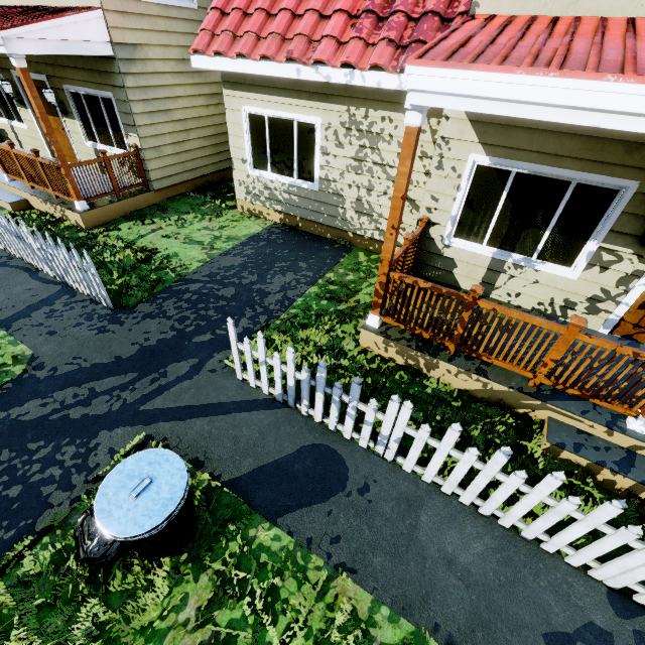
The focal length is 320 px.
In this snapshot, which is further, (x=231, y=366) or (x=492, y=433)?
(x=231, y=366)

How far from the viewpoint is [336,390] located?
3.53 metres

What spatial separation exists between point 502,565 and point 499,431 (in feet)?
4.65

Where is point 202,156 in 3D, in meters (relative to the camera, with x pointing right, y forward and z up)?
(-3.58, 9.59, 4.93)

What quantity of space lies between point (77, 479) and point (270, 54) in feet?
22.6

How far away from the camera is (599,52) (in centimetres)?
255

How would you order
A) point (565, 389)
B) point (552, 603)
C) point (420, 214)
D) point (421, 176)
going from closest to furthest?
point (552, 603) < point (565, 389) < point (420, 214) < point (421, 176)

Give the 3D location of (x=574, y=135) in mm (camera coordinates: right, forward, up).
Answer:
(3107, 3969, 2301)

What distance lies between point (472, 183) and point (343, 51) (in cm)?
301

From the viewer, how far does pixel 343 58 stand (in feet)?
16.6

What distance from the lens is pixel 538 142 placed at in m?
4.17

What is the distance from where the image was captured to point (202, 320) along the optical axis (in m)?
5.43

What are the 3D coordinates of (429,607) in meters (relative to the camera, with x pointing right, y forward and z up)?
(0.93, 2.80, -2.47)

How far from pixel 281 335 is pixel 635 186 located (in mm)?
4990

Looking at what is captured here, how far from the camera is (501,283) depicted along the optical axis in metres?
5.37

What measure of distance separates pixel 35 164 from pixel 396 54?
27.1 ft

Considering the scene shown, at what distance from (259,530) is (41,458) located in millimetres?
2629

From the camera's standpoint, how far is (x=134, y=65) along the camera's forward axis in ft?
23.7

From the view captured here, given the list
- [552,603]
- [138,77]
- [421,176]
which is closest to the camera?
[552,603]

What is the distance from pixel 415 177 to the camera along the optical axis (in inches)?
236

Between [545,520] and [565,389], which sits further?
[565,389]

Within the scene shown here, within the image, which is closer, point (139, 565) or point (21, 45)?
point (139, 565)

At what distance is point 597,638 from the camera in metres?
2.73
